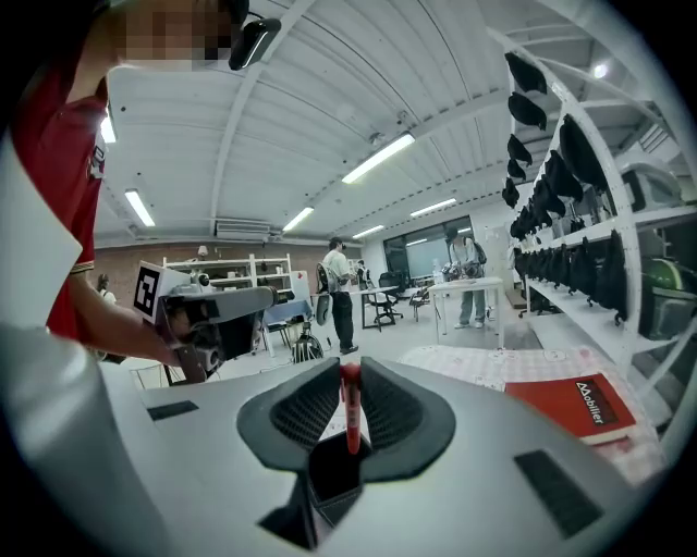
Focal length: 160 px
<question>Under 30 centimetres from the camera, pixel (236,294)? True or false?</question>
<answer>True.</answer>
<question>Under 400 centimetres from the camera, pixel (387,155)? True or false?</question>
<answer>True.</answer>
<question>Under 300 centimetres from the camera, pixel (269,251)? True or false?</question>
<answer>False.</answer>
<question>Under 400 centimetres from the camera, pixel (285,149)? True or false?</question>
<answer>True.</answer>
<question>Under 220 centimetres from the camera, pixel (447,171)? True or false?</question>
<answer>False.</answer>
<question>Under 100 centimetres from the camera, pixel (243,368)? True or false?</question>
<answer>False.</answer>
